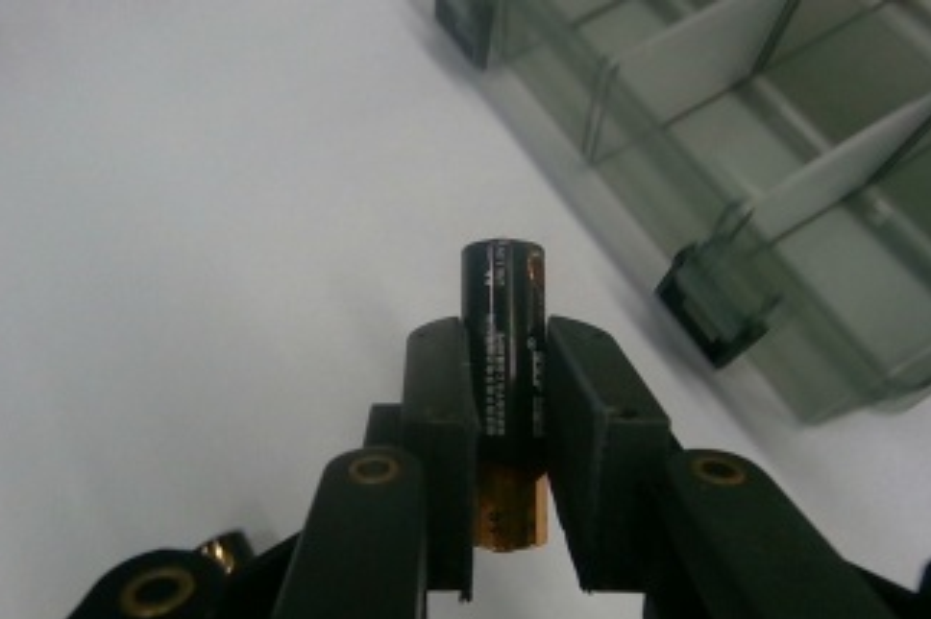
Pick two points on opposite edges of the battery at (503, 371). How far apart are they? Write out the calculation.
Actual size ≈ 5.0 cm
Edge pixels: (502, 240), (506, 551)
Size in the image = sqrt((506 - 502)^2 + (551 - 240)^2) = 311 px
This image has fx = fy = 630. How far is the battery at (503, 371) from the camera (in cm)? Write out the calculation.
Distance from the camera = focal length * actual size / size in the image = 630 * 5.0 / 311 = 10.1 cm
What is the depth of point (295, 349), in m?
0.178
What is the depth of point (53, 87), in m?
0.217
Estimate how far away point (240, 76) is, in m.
0.212
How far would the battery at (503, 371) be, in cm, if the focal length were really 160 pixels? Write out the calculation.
Distance from the camera = focal length * actual size / size in the image = 160 * 5.0 / 311 = 2.6 cm
